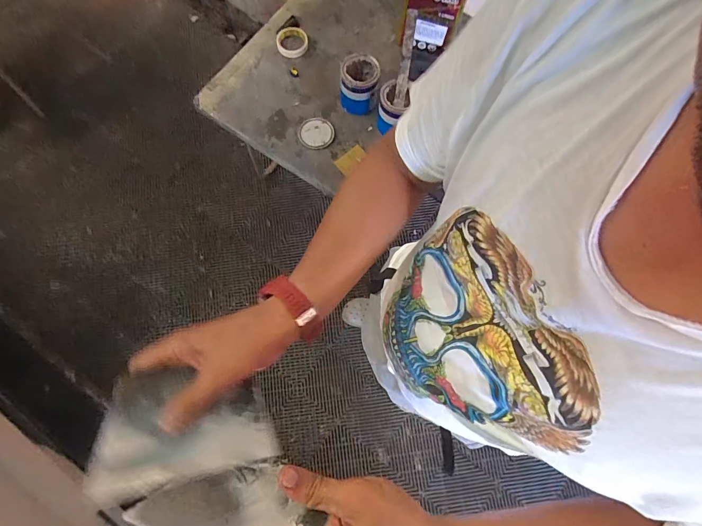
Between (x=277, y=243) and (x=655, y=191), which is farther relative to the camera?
(x=277, y=243)

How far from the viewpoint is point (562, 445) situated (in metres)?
0.27

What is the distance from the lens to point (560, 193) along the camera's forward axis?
0.22 metres

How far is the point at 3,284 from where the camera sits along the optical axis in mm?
1518

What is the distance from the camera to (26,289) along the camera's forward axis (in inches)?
60.56

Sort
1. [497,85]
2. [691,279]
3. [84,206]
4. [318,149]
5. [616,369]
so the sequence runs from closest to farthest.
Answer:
[691,279], [616,369], [497,85], [318,149], [84,206]

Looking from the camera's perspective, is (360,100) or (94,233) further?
(94,233)

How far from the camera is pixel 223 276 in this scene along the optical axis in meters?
1.52

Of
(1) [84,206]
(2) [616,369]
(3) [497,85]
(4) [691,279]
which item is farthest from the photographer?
(1) [84,206]

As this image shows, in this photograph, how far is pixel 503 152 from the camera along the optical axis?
257 mm

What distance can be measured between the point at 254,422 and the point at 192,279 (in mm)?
1303

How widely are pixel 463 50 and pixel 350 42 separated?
0.92 m

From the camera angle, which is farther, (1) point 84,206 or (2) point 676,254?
(1) point 84,206

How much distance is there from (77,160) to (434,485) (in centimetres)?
199.7

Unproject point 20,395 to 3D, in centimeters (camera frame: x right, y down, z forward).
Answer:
(-122.5, 49.1, 133.6)

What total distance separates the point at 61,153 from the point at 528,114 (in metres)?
1.97

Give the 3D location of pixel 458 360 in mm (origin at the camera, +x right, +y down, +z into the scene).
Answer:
(102, 92, 342)

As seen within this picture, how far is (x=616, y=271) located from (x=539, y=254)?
4.5cm

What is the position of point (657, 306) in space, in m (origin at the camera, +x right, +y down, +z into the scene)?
(0.158, 0.022, 0.185)

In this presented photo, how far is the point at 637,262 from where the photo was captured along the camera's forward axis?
0.623ft

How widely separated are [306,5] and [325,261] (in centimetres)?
112.9

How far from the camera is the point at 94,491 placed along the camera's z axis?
28.3cm

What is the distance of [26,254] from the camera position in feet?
5.08
